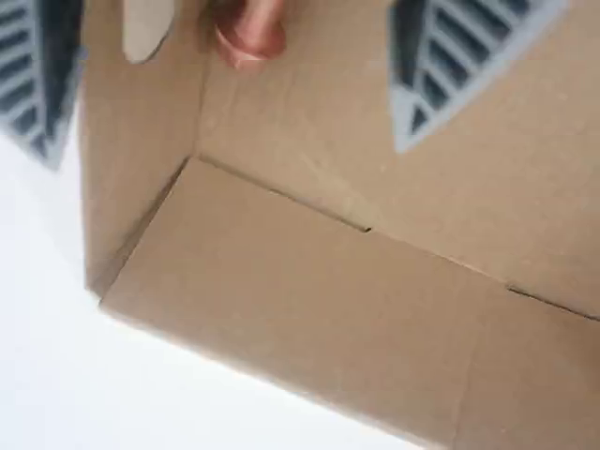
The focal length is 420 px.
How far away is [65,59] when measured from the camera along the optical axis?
0.557ft

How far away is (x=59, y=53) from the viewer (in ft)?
0.554

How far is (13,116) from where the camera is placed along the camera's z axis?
0.580ft

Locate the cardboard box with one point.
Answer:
(309, 309)

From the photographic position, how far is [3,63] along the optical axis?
6.39 inches

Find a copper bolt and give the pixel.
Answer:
(249, 36)
